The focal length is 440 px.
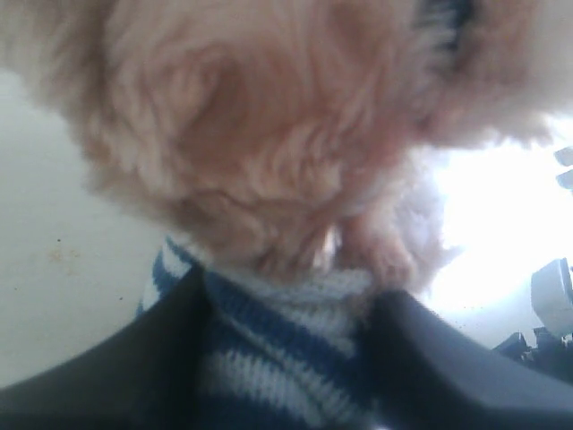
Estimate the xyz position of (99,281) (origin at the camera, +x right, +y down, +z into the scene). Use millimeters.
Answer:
(-103, 48, 248)

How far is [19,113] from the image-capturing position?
26.4cm

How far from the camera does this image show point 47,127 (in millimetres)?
271

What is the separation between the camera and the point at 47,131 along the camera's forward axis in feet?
0.886

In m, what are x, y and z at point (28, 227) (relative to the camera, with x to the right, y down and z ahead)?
(-0.137, 0.018, 0.238)

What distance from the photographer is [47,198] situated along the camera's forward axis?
252 mm

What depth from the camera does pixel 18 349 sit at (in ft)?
0.694

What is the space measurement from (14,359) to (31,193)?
8.9 cm

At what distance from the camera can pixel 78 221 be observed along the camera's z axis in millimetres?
256

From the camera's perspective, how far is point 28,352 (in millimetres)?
214

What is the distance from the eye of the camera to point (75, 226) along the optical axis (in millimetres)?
254

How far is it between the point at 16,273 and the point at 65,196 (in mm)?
52

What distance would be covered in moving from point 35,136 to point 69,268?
0.275 feet

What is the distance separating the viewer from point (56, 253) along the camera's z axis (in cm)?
24.1

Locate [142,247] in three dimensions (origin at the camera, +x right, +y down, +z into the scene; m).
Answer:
(-0.088, 0.033, 0.273)
